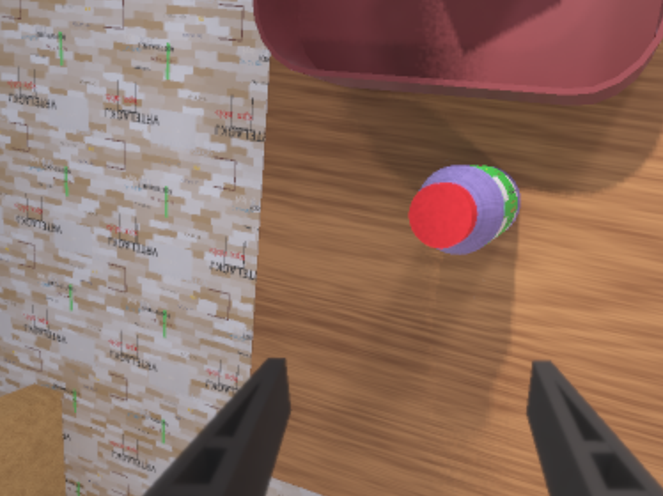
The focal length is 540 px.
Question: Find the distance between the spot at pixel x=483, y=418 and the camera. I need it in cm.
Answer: 36.8 cm

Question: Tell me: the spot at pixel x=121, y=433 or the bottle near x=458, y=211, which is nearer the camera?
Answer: The bottle near x=458, y=211

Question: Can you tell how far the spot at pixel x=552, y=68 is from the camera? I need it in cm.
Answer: 31.9 cm

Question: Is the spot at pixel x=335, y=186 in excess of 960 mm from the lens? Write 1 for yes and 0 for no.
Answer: 0

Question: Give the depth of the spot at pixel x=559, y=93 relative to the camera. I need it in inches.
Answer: 10.8 in

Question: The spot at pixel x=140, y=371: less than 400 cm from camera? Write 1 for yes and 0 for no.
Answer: 1

